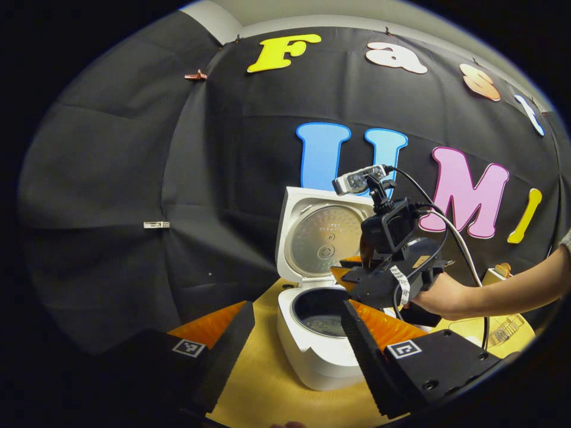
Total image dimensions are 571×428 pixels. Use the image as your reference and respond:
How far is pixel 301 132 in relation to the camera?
21.39 inches

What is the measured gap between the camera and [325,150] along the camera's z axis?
53.8 cm

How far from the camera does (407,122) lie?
0.431m

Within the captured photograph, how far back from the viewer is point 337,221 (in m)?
0.414

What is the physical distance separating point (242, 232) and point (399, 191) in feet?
1.931

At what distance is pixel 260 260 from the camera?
2.551 feet

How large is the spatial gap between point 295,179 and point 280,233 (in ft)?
0.894

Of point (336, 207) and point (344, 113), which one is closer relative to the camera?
point (336, 207)

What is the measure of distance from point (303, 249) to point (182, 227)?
499 mm

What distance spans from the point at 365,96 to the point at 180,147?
67.2 cm

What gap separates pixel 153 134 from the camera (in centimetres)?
50.1

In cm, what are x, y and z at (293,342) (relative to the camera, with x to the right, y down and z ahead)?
(0.9, 25.3, 26.1)

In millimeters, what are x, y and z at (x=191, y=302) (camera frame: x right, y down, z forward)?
(-431, 444, 694)

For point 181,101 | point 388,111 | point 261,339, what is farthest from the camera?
point 181,101

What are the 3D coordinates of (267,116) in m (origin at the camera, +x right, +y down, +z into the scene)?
(-0.065, -0.370, 0.564)

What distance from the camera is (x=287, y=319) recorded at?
1.025ft

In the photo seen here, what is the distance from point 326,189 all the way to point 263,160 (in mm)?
234

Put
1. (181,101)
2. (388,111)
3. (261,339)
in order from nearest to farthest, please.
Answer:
(261,339) → (388,111) → (181,101)

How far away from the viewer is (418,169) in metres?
0.460

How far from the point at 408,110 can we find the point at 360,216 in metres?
0.428

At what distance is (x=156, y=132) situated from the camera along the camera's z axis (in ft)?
1.662

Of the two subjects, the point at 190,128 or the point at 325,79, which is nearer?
the point at 325,79

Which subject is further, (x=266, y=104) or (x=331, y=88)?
(x=266, y=104)
